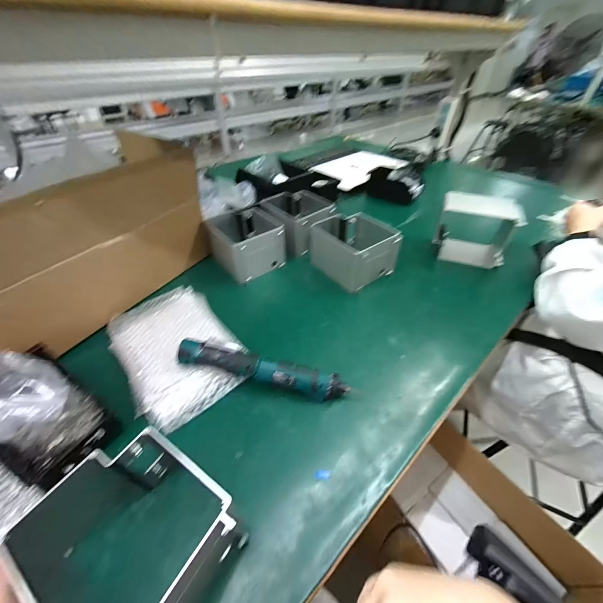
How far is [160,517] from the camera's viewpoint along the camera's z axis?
12.87 inches

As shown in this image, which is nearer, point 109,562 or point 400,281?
point 109,562

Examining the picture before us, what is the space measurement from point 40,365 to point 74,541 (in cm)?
20.1

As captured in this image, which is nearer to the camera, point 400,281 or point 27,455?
point 27,455

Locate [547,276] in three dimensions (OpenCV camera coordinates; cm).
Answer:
(47.9, -4.9, 53.3)

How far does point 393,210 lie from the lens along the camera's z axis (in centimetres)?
93.4

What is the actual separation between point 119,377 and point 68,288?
0.619ft

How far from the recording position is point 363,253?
53.8 centimetres

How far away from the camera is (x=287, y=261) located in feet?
2.24

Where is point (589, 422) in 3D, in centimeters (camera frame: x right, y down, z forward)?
(57.3, 24.0, 54.5)

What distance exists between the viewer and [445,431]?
0.81 meters

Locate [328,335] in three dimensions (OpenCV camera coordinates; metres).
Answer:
(0.051, 0.065, 0.519)

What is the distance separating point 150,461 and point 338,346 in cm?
32.0

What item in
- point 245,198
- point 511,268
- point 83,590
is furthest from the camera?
point 245,198

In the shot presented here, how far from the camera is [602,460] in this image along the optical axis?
568 mm

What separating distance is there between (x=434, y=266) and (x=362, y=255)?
25.8 centimetres

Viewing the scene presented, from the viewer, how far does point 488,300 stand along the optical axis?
589 mm

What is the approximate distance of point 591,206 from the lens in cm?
60.8

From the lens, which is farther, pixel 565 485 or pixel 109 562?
pixel 565 485

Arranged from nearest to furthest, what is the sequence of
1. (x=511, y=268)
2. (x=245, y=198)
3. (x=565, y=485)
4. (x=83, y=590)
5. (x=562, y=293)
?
(x=83, y=590), (x=562, y=293), (x=511, y=268), (x=245, y=198), (x=565, y=485)

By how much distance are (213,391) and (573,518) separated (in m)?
1.11

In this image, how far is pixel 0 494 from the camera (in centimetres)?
31.9

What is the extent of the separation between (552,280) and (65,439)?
82.8cm
